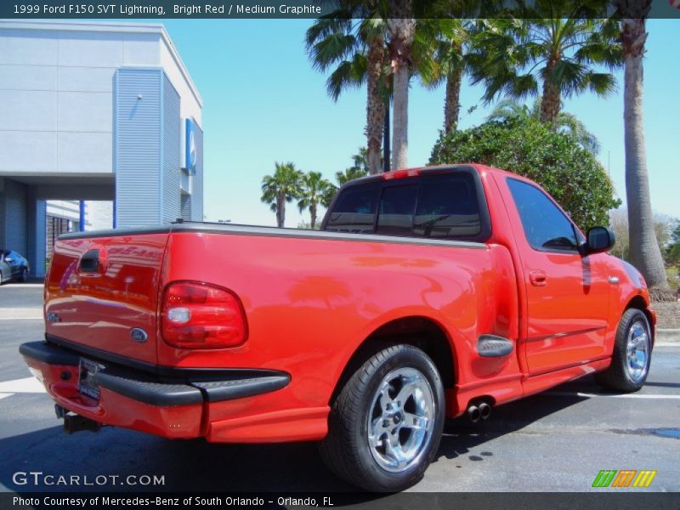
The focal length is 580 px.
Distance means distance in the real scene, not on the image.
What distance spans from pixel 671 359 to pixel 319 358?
672 centimetres

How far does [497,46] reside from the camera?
16328 millimetres

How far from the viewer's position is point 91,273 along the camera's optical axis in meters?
3.23

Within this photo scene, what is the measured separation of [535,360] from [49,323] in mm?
3311

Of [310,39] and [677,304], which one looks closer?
[677,304]

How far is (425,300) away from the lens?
3293 millimetres

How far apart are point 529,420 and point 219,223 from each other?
11.1 feet

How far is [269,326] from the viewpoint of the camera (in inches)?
106

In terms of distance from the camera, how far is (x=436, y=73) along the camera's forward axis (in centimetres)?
1616

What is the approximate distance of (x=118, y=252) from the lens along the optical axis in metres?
3.04

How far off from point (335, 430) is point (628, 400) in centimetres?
374

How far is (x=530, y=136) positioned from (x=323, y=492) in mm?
10832

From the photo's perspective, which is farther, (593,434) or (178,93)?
(178,93)

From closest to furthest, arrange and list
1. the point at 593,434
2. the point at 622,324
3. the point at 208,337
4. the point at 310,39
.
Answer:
1. the point at 208,337
2. the point at 593,434
3. the point at 622,324
4. the point at 310,39

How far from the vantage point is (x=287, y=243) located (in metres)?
2.84

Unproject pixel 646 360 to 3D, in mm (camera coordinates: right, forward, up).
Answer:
(3084, 5793, -1065)

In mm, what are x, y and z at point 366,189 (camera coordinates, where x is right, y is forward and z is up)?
(235, 5062, 572)

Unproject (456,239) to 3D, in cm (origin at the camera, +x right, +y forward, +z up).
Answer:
(87, 427, 12)

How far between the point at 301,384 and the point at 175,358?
618 millimetres

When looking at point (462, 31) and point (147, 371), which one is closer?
point (147, 371)

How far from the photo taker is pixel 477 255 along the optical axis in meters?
3.78

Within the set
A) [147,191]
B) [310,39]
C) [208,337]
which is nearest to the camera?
[208,337]

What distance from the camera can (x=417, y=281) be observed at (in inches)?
130
